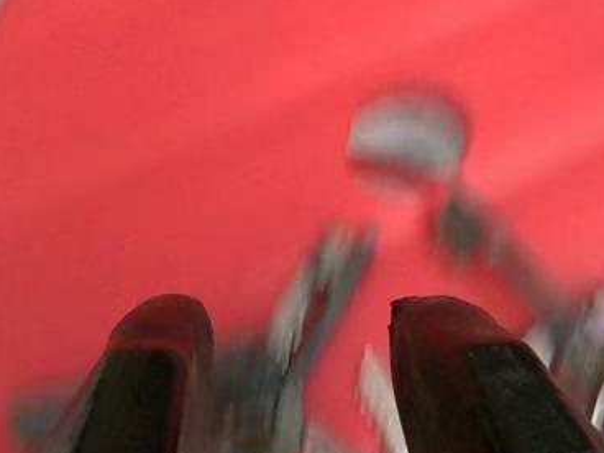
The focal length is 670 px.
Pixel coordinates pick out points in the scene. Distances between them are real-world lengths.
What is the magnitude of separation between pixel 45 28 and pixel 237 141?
67 mm

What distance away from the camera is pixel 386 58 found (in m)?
0.184

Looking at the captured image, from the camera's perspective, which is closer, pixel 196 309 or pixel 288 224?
pixel 196 309

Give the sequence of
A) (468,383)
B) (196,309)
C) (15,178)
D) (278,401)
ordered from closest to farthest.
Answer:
(468,383) → (196,309) → (278,401) → (15,178)

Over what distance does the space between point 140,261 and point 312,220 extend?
4.4 cm

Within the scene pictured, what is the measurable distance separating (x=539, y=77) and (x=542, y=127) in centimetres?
1.5

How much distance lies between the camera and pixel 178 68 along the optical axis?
0.605 feet

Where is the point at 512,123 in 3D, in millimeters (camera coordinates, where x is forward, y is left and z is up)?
(176, -54, 26)

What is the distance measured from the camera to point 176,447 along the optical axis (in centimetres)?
6.3

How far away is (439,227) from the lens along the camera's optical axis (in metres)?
0.166

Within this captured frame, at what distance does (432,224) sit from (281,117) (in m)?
0.049

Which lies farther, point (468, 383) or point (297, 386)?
point (297, 386)

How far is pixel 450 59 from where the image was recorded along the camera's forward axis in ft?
0.602

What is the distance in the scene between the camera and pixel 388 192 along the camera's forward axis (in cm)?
16.9

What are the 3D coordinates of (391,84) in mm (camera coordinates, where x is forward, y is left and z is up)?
(181, -23, 37)

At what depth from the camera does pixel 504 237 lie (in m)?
0.164

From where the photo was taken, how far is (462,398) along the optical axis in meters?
0.068

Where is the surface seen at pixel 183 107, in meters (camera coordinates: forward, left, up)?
(0.180, 0.032, 0.032)

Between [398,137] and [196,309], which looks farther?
[398,137]

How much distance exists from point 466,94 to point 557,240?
1.79 inches

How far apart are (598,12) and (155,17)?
0.122 m

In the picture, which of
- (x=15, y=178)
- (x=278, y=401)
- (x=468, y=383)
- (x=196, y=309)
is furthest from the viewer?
(x=15, y=178)

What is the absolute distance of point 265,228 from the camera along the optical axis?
16.6 centimetres
